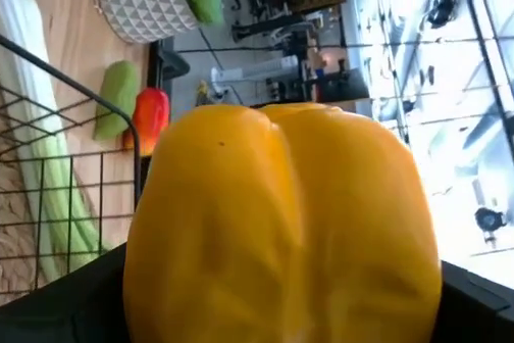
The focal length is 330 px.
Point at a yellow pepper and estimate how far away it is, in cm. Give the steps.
Pixel: (281, 263)
Opposite edges: (130, 235), (433, 235)
Size in pixels = 433 − 130 = 303 px
True size ≈ 6.3 cm
Distance = focal length × true size ÷ size in pixels = 330 × 6.3 ÷ 303 = 6.9 cm
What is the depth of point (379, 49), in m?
4.069
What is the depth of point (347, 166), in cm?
6.9
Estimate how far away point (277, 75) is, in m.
3.664
